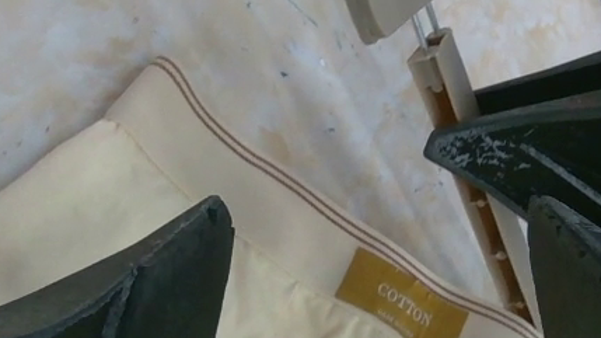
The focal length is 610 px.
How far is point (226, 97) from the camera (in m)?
0.253
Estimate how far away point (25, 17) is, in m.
0.206
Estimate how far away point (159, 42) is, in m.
0.238
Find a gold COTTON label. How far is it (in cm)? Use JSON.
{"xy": [383, 289], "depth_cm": 25.2}
